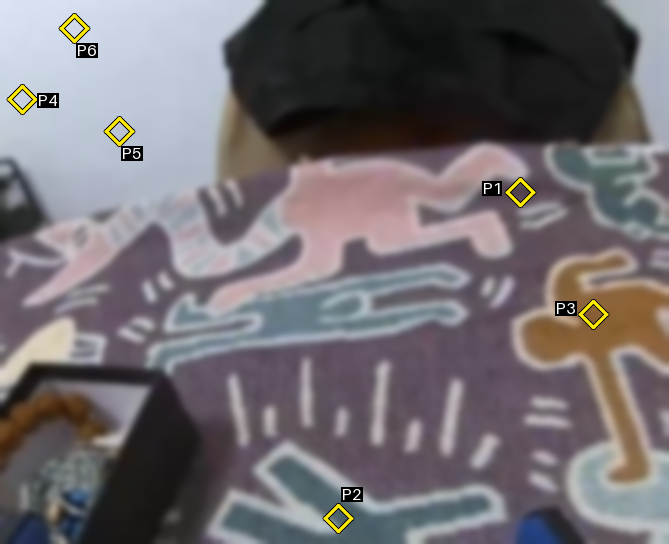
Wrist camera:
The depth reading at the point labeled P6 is 154 centimeters.
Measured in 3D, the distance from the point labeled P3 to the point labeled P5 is 170 centimeters.
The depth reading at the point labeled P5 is 176 centimeters.
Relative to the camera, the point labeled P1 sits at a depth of 47 centimeters.
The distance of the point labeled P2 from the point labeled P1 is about 31 centimeters.
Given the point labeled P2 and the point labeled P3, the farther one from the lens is the point labeled P3.
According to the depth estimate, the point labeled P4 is 165 centimeters from the camera.
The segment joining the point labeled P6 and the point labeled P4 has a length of 31 centimeters.
